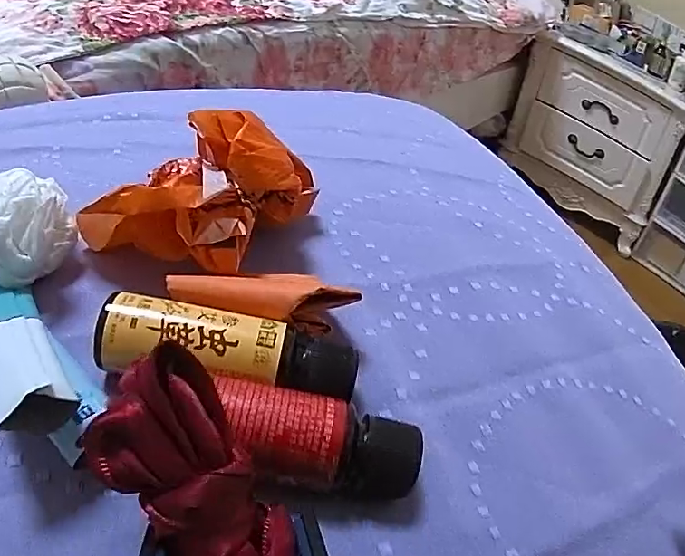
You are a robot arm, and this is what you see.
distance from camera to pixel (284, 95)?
Approx. 34.3 centimeters.

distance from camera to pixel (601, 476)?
Approx. 15.4 centimeters.

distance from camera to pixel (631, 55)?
Approx. 157.0 centimeters.

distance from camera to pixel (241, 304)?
Approx. 15.5 centimeters.

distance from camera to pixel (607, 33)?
Approx. 160.3 centimeters.

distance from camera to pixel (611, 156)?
Approx. 155.7 centimeters.

